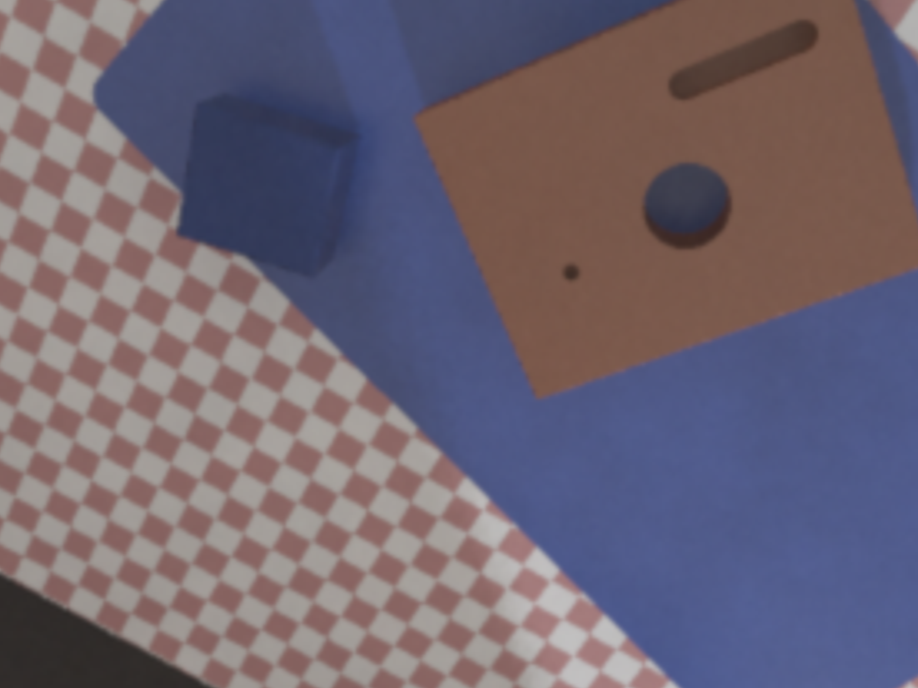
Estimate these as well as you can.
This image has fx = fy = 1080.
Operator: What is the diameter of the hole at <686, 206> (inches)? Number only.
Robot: 1.2
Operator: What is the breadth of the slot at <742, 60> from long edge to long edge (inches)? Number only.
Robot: 0.4
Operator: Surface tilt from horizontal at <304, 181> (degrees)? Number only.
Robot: 0
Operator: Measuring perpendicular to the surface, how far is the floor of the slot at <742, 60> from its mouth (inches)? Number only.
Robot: 0.3
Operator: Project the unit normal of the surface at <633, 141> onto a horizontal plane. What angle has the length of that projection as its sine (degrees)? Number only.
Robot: 0
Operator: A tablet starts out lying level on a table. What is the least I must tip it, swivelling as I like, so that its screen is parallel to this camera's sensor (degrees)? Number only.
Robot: 22
